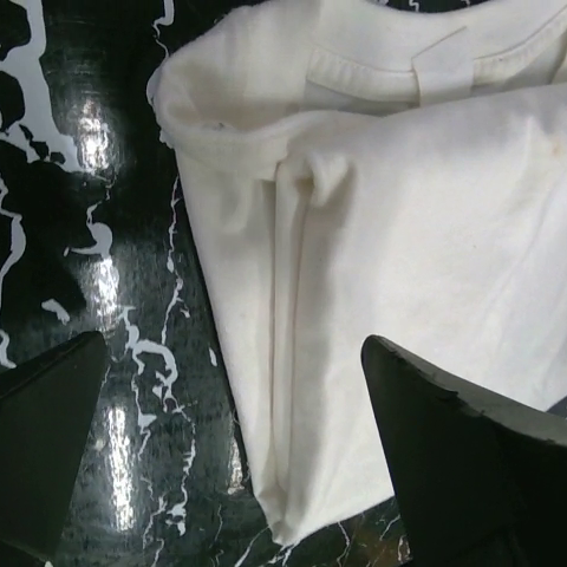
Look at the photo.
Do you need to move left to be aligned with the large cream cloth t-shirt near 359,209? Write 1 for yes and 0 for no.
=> 0
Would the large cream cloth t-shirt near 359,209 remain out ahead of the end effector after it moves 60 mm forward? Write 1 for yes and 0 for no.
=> 0
